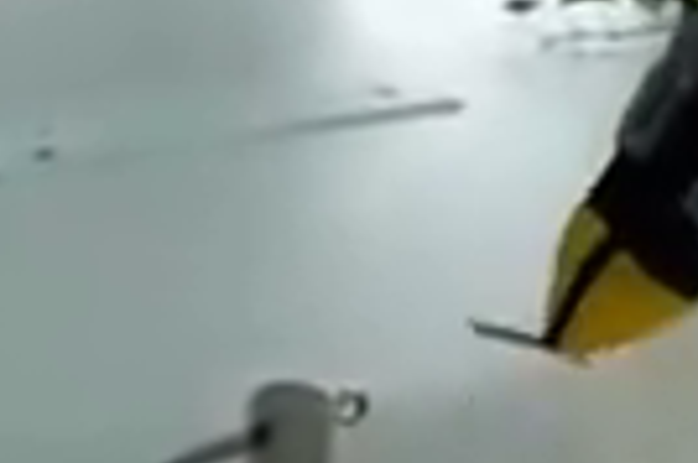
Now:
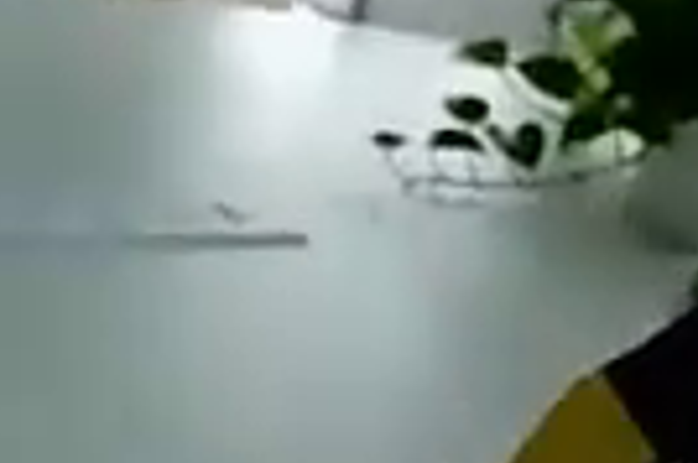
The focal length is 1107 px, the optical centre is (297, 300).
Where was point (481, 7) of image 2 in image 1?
out of view
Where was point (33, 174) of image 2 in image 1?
[190, 86]
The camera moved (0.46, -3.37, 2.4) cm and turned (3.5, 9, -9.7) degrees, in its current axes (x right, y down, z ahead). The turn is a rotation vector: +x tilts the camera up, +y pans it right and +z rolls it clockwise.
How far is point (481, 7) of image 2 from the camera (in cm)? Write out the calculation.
In image 1: out of view, so can't triangulate
Depth by eye ≈ 182.8 cm
